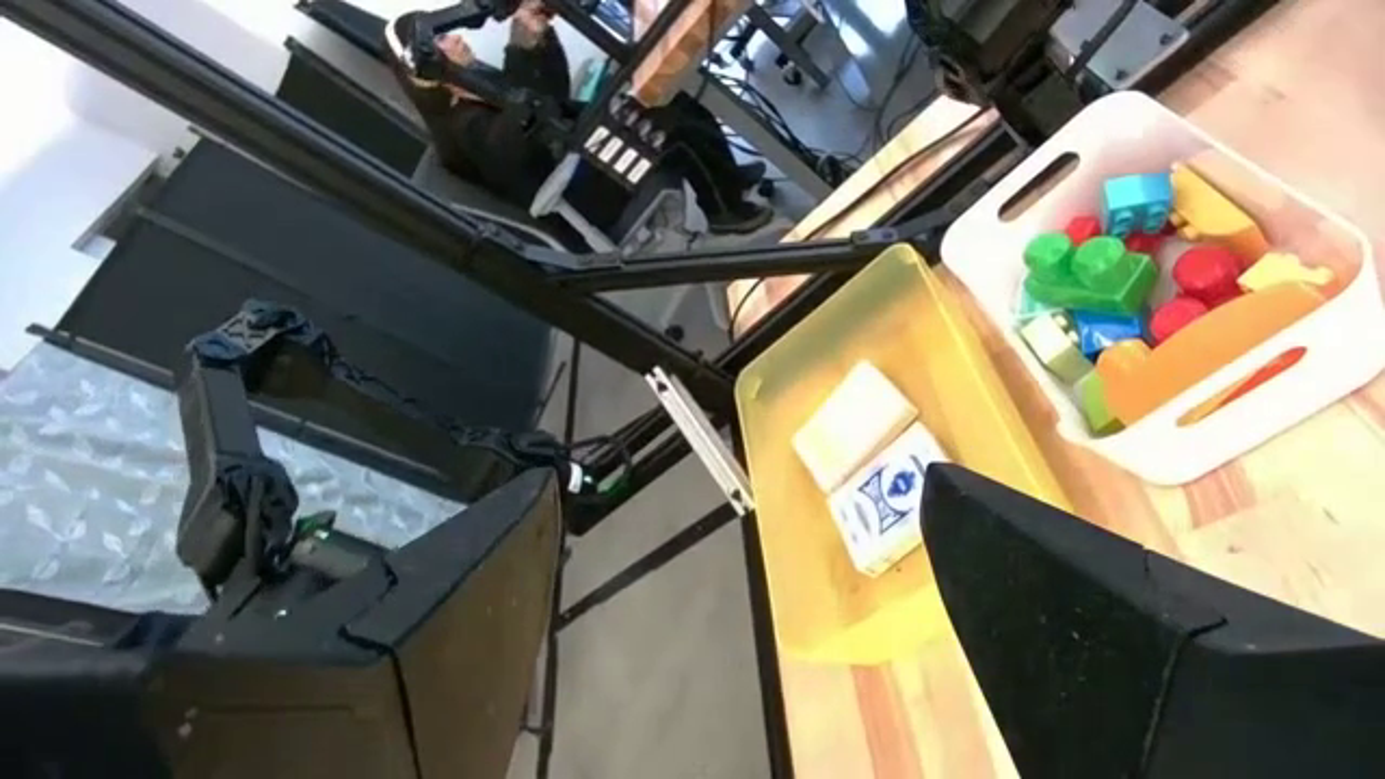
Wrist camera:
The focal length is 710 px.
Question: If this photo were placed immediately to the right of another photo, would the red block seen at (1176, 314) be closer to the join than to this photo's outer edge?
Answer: No

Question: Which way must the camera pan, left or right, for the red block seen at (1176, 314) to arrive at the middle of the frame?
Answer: Right

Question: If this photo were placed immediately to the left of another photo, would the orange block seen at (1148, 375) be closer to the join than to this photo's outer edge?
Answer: Yes

